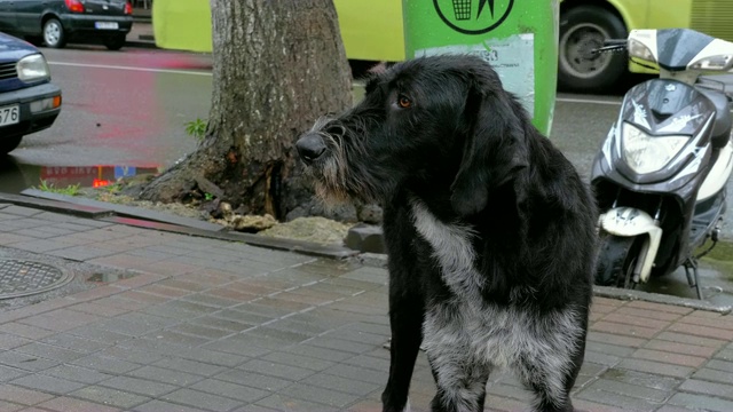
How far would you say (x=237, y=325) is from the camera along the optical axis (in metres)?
5.44

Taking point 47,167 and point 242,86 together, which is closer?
point 242,86

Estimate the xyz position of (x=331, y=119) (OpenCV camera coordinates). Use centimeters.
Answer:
(-11, -28, 323)

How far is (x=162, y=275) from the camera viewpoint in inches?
245

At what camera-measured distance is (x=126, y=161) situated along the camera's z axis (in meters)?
10.6

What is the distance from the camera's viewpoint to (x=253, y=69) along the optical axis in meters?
7.72

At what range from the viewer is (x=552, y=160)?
3.43m

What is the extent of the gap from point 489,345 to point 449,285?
0.80 ft

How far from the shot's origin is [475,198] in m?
3.09

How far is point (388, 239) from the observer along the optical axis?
404cm

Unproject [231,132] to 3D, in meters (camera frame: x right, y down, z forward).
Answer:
(-1.04, -0.57, 7.88)

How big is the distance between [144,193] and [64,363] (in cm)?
349

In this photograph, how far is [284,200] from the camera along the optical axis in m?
7.89

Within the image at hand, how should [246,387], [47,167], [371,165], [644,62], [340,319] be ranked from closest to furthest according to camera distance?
1. [371,165]
2. [246,387]
3. [340,319]
4. [644,62]
5. [47,167]

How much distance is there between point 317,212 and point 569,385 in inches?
170

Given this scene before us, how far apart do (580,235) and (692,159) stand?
2882 mm

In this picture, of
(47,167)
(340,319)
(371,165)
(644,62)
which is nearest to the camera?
(371,165)

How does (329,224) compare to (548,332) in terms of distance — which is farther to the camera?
(329,224)

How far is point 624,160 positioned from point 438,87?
3203 millimetres

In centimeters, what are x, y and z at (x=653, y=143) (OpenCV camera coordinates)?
(173, -38, 611)

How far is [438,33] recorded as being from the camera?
5.19 metres

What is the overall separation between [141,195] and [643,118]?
4.04 metres

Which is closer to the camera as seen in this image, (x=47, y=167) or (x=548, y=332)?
(x=548, y=332)
